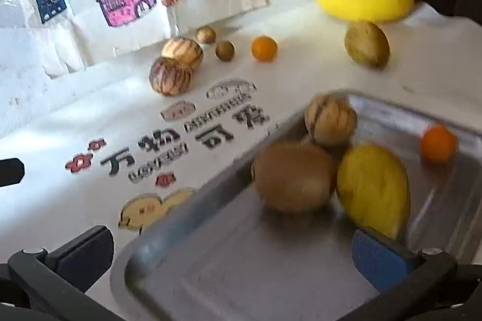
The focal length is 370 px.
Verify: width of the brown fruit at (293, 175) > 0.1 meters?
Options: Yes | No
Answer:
No
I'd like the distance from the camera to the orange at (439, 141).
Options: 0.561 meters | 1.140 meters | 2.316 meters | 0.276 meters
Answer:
0.276 meters
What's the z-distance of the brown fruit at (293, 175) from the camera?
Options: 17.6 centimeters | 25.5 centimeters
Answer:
25.5 centimeters
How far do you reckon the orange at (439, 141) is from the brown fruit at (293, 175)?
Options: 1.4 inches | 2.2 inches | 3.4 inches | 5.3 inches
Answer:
5.3 inches
